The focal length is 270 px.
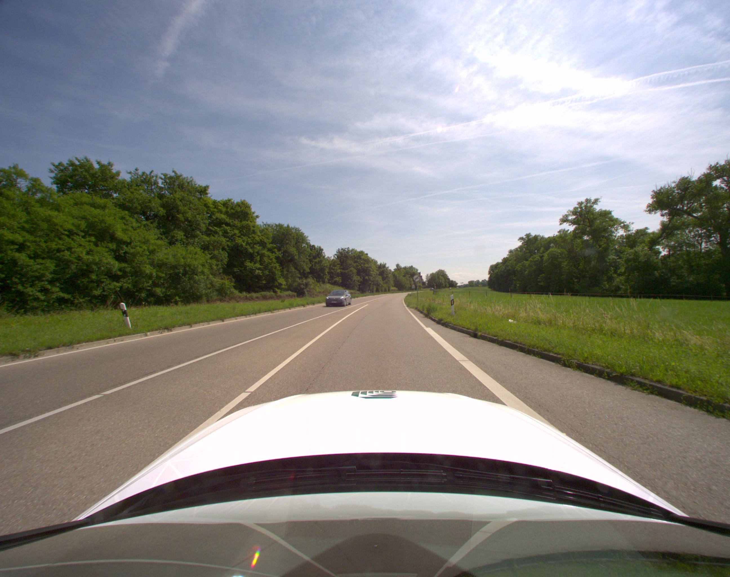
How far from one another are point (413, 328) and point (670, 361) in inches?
271

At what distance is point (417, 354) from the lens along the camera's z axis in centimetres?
646

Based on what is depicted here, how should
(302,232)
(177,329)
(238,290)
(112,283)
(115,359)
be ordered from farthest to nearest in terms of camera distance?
1. (302,232)
2. (238,290)
3. (112,283)
4. (177,329)
5. (115,359)

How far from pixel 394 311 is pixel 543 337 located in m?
13.2

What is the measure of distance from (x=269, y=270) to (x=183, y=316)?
2084cm

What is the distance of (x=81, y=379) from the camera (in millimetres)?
4865

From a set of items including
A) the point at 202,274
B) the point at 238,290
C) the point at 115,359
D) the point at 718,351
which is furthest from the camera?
the point at 238,290

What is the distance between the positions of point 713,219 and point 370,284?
78.8 meters

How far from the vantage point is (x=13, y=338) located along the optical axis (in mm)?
7271

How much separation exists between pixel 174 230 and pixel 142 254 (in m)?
7.52

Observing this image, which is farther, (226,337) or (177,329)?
(177,329)

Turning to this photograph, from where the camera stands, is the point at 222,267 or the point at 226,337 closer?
the point at 226,337

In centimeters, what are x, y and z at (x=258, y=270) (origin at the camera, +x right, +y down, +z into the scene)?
(-1269, -185, 3110)

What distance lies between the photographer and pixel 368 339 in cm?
842

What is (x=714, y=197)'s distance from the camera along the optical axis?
5618 centimetres

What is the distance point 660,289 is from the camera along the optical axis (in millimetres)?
63685

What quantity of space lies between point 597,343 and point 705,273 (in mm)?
101778

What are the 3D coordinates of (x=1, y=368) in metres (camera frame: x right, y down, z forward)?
(-7.59, 1.65, 5.62)

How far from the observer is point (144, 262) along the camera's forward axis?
637 inches

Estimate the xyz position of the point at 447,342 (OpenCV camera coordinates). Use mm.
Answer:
(2207, 1563, 7748)

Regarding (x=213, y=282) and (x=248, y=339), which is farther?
(x=213, y=282)

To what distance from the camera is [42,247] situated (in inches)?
492

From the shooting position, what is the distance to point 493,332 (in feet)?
26.5
